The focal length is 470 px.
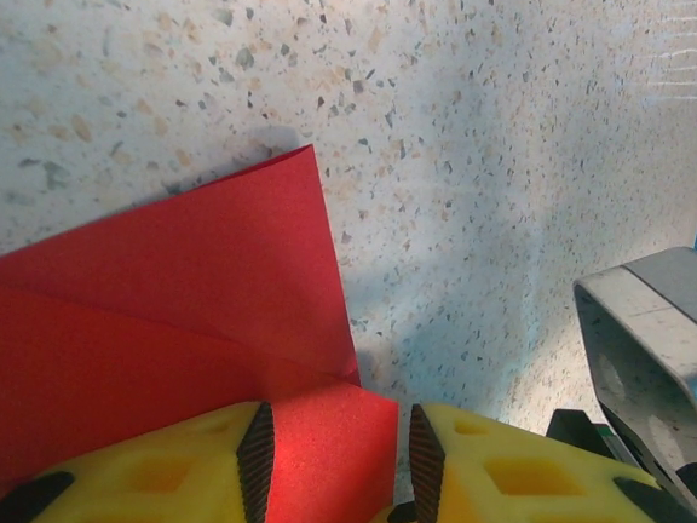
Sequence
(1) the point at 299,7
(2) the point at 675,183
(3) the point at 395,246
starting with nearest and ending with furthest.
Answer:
(1) the point at 299,7, (3) the point at 395,246, (2) the point at 675,183

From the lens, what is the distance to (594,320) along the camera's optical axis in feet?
0.321

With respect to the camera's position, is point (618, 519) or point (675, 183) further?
point (675, 183)

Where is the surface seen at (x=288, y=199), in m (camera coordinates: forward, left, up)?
(0.089, 0.011, 0.012)

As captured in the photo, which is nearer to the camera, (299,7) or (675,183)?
(299,7)

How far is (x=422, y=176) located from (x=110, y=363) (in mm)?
86

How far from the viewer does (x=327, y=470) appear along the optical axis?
11.2 cm

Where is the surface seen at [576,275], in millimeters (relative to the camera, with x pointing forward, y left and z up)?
(234, -112, -7)

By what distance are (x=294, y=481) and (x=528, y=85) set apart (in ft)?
0.464

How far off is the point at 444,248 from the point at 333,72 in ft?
0.211

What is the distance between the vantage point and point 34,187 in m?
0.060

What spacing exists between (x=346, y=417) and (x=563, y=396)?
0.607ft

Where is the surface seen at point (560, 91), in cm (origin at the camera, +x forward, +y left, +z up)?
(18.1, -8.1, 6.5)

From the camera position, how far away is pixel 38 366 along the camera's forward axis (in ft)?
0.208

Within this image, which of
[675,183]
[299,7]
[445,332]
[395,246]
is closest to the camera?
[299,7]

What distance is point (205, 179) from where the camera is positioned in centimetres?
7.9

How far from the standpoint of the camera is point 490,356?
0.176m

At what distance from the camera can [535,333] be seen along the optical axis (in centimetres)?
20.6

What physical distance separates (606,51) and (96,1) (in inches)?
8.62

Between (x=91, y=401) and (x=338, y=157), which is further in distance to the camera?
(x=338, y=157)

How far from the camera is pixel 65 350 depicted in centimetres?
6.5

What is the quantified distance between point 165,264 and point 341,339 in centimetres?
4.7

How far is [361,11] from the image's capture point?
9.8 centimetres
